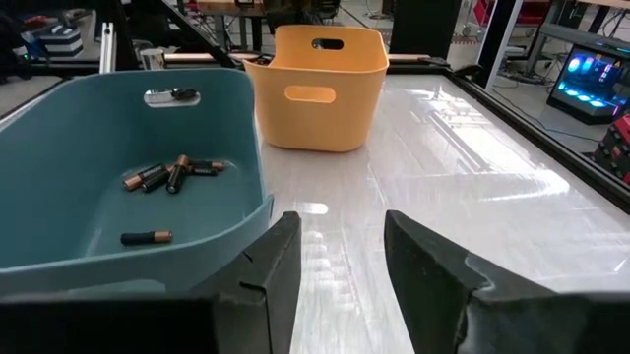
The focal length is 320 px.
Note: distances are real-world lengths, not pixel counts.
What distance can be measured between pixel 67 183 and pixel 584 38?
3.43 m

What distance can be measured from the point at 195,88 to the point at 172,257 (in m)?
0.28

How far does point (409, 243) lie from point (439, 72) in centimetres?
74.8

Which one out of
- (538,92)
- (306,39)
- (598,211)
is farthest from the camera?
(538,92)

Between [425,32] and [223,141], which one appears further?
[425,32]

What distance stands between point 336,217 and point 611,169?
1.99 m

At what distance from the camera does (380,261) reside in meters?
0.29

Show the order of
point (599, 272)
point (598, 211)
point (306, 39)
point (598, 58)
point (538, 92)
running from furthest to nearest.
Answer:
point (538, 92) → point (598, 58) → point (306, 39) → point (598, 211) → point (599, 272)

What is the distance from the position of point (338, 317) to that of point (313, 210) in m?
0.12

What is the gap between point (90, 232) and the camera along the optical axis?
1.012 ft

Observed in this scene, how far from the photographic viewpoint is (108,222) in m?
0.32

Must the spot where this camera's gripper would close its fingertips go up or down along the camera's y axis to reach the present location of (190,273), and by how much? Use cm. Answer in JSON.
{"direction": "down", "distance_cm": 2.6}

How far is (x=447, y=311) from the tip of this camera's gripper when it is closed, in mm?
48

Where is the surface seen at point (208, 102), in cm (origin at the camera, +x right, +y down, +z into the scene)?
(-12.6, -8.7, 37.5)

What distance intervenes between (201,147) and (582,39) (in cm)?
325.6

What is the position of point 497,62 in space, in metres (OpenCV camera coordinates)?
(1.260, -0.794, 2.196)

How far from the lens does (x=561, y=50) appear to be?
3.10 meters

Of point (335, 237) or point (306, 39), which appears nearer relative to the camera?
point (335, 237)

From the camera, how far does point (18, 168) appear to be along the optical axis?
0.802 ft

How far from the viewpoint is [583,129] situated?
232.4 cm

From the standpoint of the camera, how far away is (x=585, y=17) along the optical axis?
2.87 m

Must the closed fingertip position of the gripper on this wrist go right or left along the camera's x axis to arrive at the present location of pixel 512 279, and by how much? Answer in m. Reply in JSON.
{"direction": "right", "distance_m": 0.027}

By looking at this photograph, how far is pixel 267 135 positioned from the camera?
0.44 meters

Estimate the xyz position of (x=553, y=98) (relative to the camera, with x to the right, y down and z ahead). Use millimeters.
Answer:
(1997, -656, 2655)

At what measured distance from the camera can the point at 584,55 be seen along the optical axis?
2423mm

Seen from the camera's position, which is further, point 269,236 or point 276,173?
point 276,173

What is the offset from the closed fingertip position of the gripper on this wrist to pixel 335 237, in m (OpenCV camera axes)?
(0.009, 0.041, 0.207)
